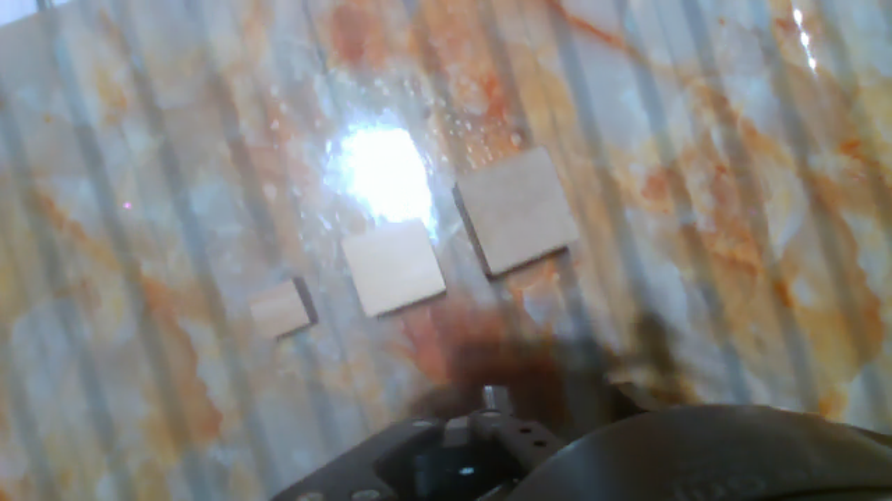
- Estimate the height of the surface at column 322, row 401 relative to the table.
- around 0.0 centimeters
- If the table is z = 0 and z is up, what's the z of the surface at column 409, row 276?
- around 4.7 centimeters
